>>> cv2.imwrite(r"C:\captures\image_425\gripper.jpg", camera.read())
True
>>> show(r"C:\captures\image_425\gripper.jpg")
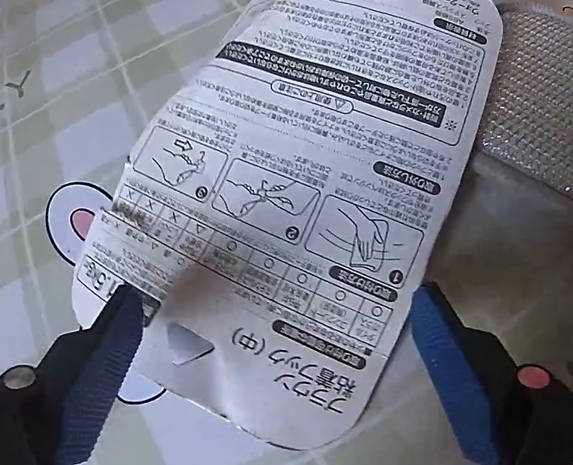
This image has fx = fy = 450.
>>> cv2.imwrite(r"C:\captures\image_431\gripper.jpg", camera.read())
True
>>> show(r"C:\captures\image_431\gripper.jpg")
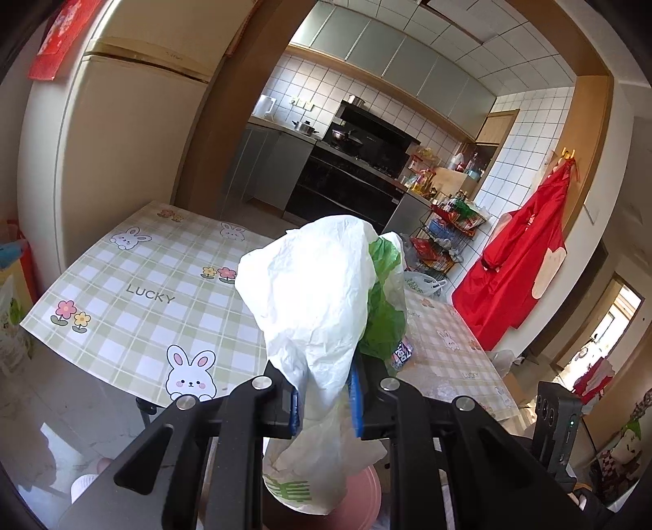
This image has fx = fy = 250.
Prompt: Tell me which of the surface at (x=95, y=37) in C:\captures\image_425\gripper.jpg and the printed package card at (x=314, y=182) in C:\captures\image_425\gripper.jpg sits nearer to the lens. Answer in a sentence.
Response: The printed package card at (x=314, y=182) in C:\captures\image_425\gripper.jpg is nearer the lens.

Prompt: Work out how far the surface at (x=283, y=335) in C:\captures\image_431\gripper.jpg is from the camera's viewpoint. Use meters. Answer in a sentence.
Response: The surface at (x=283, y=335) in C:\captures\image_431\gripper.jpg sits about 0.090 metres away.

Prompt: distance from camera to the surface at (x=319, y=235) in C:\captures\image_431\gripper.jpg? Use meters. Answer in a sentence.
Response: I'd estimate 0.101 metres.

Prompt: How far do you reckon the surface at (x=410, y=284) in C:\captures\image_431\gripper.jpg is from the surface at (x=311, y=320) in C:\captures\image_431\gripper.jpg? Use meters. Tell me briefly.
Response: ~1.555 metres

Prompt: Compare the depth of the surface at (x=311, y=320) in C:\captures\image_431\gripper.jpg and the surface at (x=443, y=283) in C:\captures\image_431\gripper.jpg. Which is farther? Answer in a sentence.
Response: The surface at (x=443, y=283) in C:\captures\image_431\gripper.jpg is deeper.

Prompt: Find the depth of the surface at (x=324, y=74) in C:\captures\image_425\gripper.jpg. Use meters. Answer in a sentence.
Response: I'd estimate 0.143 metres.

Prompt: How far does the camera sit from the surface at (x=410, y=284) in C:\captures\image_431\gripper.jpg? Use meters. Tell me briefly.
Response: 1.538 metres from the camera.

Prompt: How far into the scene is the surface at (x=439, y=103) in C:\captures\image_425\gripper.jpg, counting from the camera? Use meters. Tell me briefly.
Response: 0.136 metres or so.

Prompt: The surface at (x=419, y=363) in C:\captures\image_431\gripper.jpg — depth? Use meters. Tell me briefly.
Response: Roughly 0.553 metres.

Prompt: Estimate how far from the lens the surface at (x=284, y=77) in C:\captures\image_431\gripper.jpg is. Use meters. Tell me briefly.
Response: About 2.102 metres.

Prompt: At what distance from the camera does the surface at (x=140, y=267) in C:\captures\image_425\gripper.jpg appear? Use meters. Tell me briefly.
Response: 0.142 metres or so.

